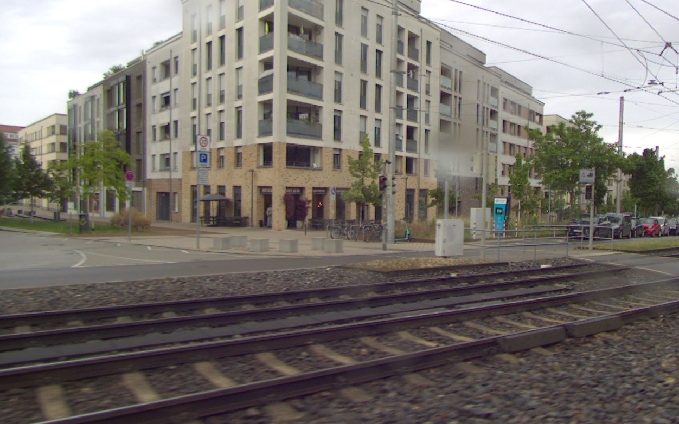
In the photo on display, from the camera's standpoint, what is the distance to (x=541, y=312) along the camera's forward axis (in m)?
7.96

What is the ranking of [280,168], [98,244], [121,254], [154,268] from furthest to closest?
[280,168]
[98,244]
[121,254]
[154,268]

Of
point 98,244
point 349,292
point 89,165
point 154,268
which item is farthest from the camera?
point 89,165

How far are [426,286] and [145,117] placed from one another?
51.6m

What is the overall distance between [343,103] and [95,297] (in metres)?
35.4

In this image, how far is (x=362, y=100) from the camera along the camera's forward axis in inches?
1768

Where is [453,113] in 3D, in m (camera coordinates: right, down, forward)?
(12.91, -10.74, 60.04)

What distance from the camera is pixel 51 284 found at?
9528mm

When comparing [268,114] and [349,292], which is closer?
[349,292]

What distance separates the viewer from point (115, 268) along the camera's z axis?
41.4 feet

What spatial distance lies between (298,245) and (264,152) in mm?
25251

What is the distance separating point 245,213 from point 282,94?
9076mm

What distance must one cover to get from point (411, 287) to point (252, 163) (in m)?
29.6

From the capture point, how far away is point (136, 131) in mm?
59022

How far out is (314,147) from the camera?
1598 inches

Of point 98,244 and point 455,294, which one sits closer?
point 455,294

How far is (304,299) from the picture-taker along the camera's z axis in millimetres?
9521

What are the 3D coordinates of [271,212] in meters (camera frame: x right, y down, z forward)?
(-4.67, 0.03, 36.94)

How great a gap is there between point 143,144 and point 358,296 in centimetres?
5301

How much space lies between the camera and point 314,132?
132 ft

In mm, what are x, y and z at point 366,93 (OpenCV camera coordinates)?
(2256, -9641, 45179)

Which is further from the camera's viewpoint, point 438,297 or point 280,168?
point 280,168

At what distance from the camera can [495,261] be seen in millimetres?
14277
